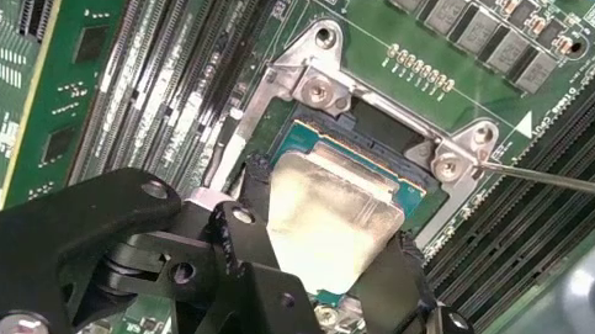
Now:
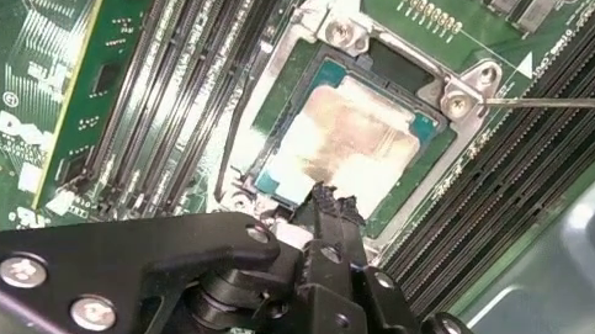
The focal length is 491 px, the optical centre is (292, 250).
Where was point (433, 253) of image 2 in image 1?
hidden
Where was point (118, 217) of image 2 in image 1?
hidden
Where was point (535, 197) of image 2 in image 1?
[534, 260]
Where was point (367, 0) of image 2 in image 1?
[349, 56]
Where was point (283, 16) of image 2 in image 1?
[256, 73]
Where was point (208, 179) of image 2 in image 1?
hidden
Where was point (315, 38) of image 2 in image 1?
[292, 97]
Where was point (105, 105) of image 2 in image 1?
[60, 169]
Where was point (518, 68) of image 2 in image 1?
[516, 127]
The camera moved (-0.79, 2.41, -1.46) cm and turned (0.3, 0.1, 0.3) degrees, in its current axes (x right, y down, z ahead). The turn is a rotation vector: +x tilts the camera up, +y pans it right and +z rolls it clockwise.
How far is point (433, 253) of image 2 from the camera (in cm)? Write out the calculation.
In image 1: hidden, so can't triangulate
Depth: about 20.0 cm
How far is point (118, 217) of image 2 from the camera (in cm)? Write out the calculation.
In image 1: hidden, so can't triangulate
Depth: about 18.2 cm
